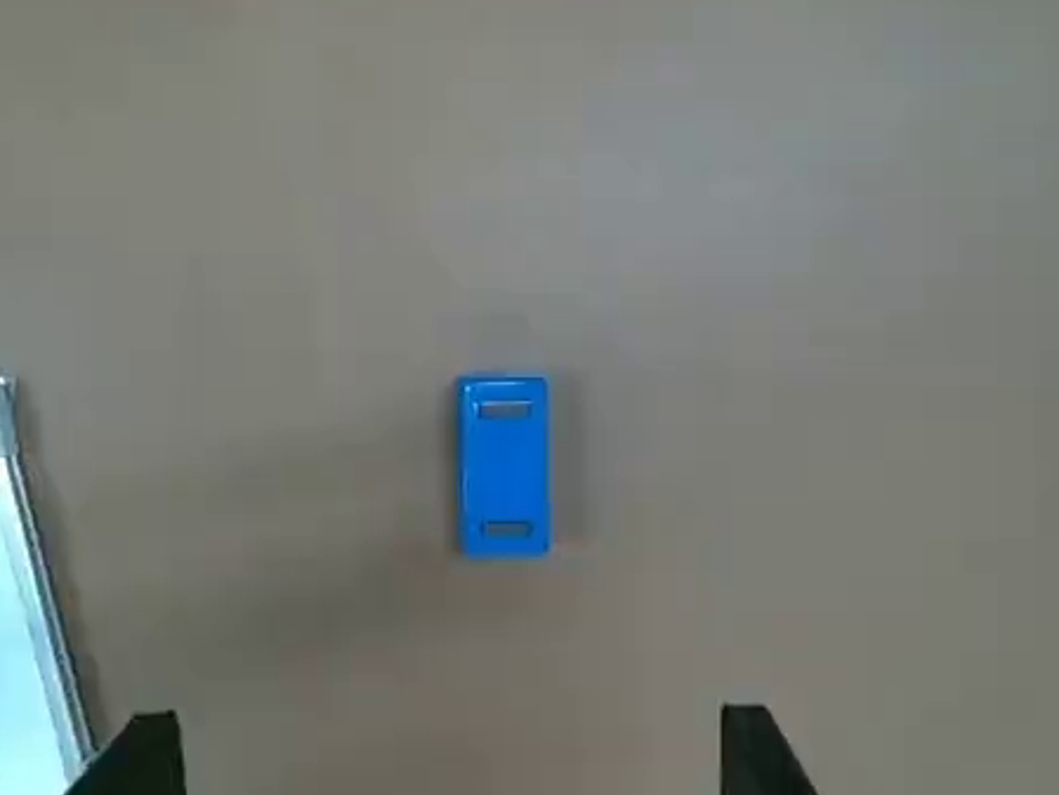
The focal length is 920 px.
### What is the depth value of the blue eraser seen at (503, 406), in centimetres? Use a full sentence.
The blue eraser seen at (503, 406) lies at roughly 54.0 centimetres from the camera.

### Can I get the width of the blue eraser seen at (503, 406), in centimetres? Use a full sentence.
The estimated width of the blue eraser seen at (503, 406) is 5.3 centimetres.

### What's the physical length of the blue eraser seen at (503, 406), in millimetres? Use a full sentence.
Based on the photo, the length of the blue eraser seen at (503, 406) is estimated at 110 millimetres.

